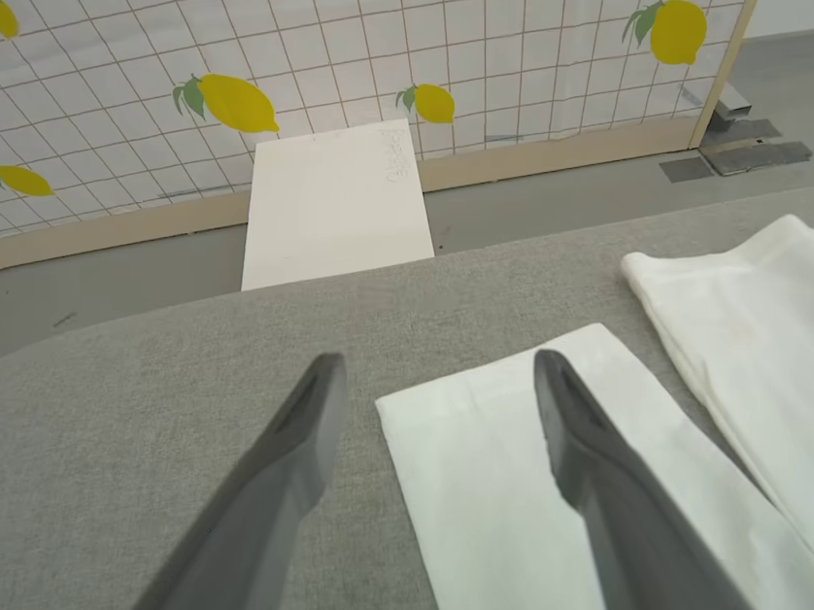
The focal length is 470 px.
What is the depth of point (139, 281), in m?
0.742
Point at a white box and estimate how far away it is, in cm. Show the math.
Pixel: (335, 205)
Endpoints: (248, 217), (421, 187)
Size in pixels = sqrt((421 - 248)^2 + (217 - 187)^2) = 176 px
Real size: about 21.9 cm
Depth = focal length * real size / size in pixels = 470 * 21.9 / 176 = 58.5 cm
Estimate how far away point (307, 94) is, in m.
0.618
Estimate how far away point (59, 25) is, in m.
0.505
